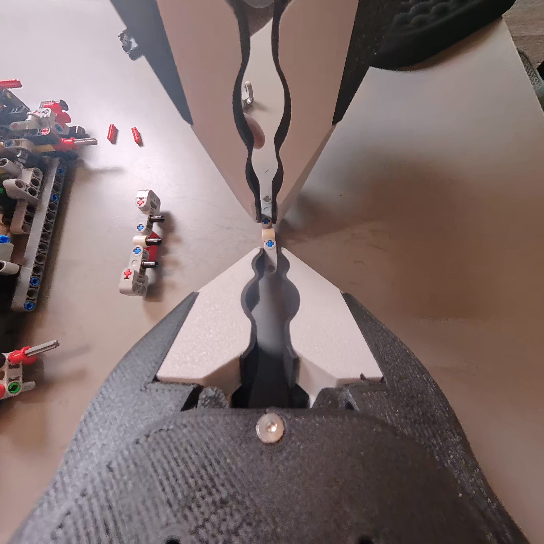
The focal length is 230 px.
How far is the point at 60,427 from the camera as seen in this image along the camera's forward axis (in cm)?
13.2

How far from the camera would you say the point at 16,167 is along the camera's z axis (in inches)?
6.31

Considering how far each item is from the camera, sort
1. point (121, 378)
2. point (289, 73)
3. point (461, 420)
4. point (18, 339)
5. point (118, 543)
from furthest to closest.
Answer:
point (18, 339) > point (461, 420) > point (289, 73) > point (121, 378) > point (118, 543)

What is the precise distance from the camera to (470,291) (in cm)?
14.2

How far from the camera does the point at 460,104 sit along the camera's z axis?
18.4 cm

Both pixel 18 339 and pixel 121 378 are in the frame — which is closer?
pixel 121 378

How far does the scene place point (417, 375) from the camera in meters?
0.065

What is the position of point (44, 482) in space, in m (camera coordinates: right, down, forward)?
(-0.124, 0.115, 0.124)

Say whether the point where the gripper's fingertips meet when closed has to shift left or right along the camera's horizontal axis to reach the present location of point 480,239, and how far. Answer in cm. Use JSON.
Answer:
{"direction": "right", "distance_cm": 13.8}

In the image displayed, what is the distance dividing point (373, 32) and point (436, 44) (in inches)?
7.61

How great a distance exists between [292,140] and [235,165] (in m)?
0.029

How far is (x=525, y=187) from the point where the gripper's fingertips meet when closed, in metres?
0.184

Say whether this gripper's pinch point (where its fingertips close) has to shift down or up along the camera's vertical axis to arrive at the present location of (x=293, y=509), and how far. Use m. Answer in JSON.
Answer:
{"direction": "down", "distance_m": 0.056}

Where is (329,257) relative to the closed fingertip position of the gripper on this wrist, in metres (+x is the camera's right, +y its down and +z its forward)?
(0.039, 0.005, 0.001)

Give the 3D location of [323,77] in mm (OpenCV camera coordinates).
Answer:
(19, -73, 86)

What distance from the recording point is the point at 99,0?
0.249 meters

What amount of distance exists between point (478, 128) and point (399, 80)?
2.98 inches

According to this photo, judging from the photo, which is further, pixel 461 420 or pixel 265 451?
pixel 461 420

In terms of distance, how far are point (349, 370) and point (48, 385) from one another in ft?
0.588

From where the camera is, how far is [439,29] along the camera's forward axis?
0.188 metres

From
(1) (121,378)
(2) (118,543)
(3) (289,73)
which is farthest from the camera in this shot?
(3) (289,73)

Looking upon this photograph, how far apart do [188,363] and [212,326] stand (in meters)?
0.015

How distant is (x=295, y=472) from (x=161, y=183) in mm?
194

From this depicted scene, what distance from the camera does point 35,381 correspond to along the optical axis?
5.51 inches

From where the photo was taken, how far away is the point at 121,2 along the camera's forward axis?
0.071 m

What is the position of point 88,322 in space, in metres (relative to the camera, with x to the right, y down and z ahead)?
(-0.120, 0.033, 0.149)

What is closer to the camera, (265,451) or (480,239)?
(265,451)
